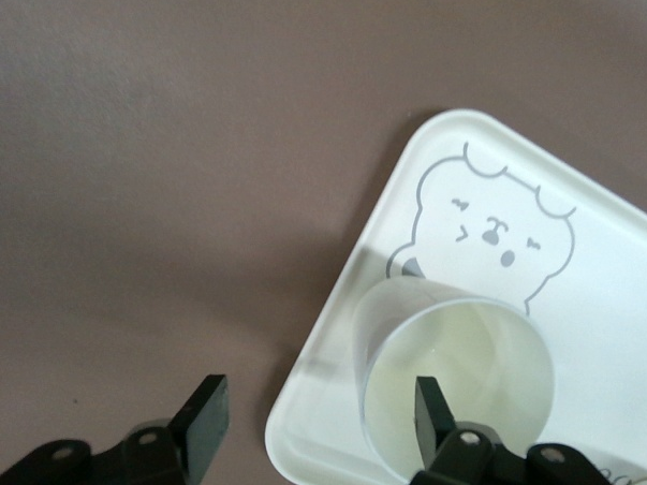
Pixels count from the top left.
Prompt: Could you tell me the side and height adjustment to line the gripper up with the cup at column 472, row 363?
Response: The sideways and vertical offset from the gripper's axis to the cup at column 472, row 363 is 7.3 cm right and 0.2 cm up.

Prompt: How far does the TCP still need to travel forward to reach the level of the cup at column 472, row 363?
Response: Ignoring sideways offset, the cup at column 472, row 363 is ahead of the fingertips along the approach axis by 4.2 cm.

